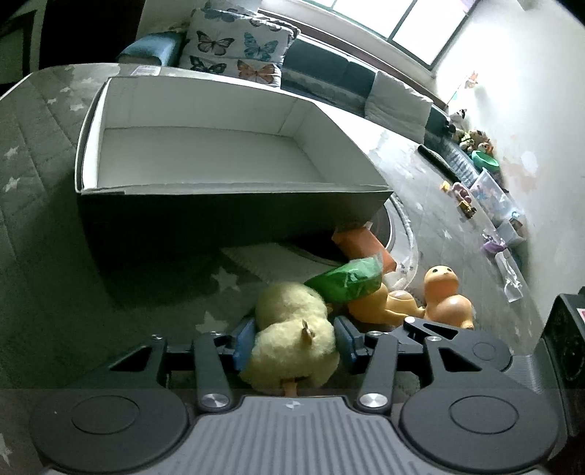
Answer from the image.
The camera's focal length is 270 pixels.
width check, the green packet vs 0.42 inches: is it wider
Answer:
yes
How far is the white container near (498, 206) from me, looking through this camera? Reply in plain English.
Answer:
62.7 inches, roughly.
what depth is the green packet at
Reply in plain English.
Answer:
Estimated at 7.0 inches.
